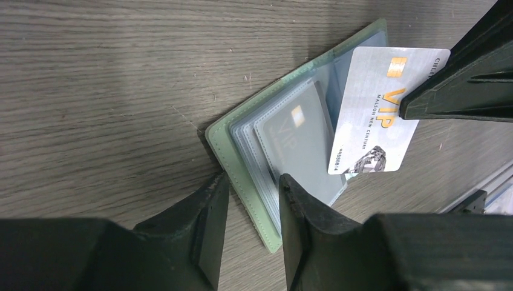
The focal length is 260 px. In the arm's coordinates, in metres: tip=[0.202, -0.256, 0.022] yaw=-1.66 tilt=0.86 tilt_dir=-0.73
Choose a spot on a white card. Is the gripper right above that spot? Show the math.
White card: at (389, 70)
Spot straight below the gripper: (248, 176)
Offset right in the image ≈ 0.069 m
Offset up in the image ≈ 0.060 m
Image right, in the arm's axes = (cos(yaw), sin(yaw)) = (cos(-1.66), sin(-1.66)) = (-0.089, -0.996)
Image up, in the arm's axes = (-sin(yaw), cos(yaw)) = (0.996, -0.089)
Move = offset right * image right + offset up * image up = 0.069 * (-0.089, -0.996) + 0.060 * (0.996, -0.089) = (0.054, -0.074) m
New position = tip + move = (0.202, -0.256) + (0.054, -0.074) = (0.256, -0.330) m
Distance to move = sqrt(0.054^2 + (-0.074)^2) = 0.092 m
Lined up (within 0.02 m)? 0.092 >= 0.02, so no
